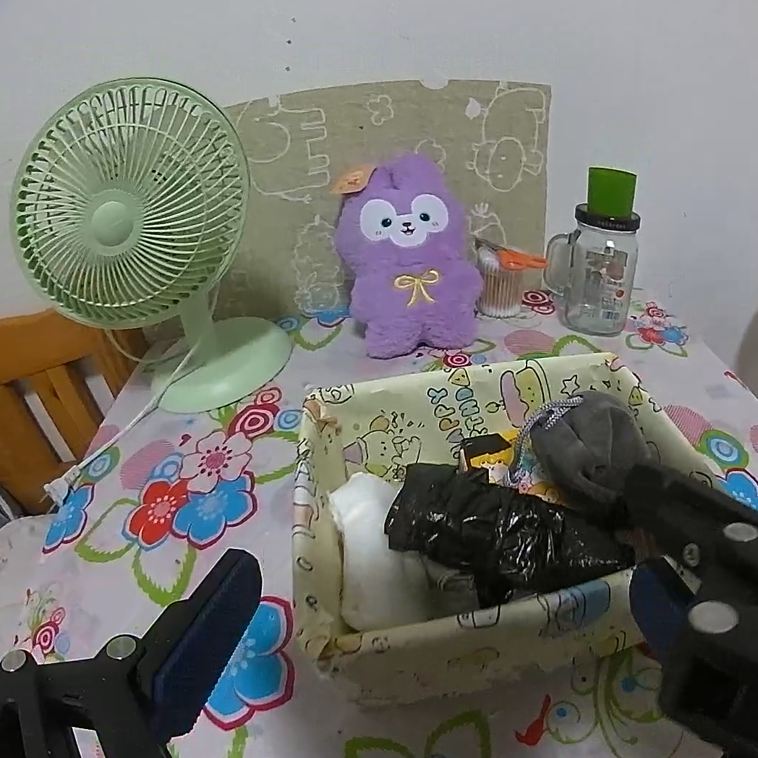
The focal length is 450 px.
Is the width of the purple plush toy small enough for fingers that open to 70 millimetres? Yes or no?
=> no
What vertical direction in the picture is the pale yellow cartoon-print box near (387, 425) from the green desk fan, up or down?
=> down
one word, left or right: which side of the green desk fan is the purple plush toy on in the picture?
=> right
I need the pale yellow cartoon-print box near (387, 425) at the green desk fan. Do I move it left or right in the picture?
=> left
Okay, so there's the purple plush toy. Is the green desk fan farther from the camera than that, or closer?
=> closer
If the robot picked up the pale yellow cartoon-print box near (387, 425), which way would it have to carry it in the image to reach the purple plush toy, down or up?
=> up
The purple plush toy is where the pale yellow cartoon-print box near (387, 425) needs to go. Does it have to move closer to the camera or farther from the camera?
=> farther
